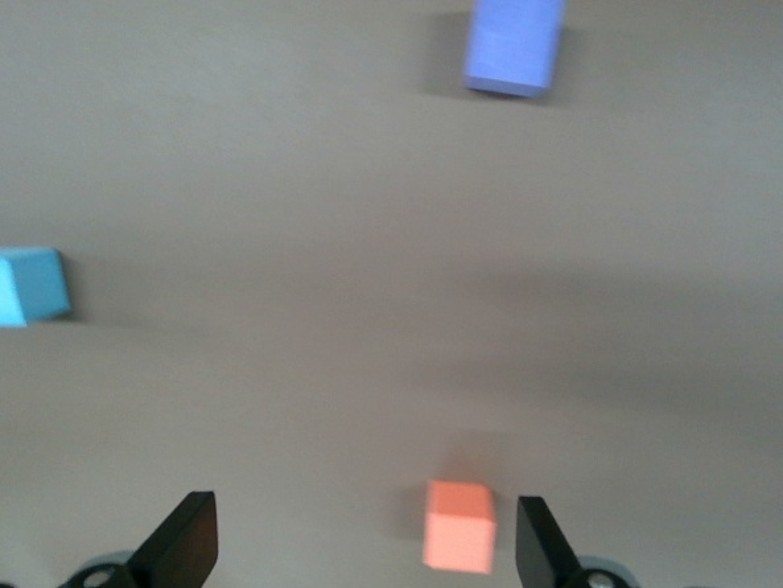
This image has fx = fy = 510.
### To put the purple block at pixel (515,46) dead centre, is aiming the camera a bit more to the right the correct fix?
Yes.

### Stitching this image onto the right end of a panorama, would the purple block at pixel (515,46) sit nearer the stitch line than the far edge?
No.

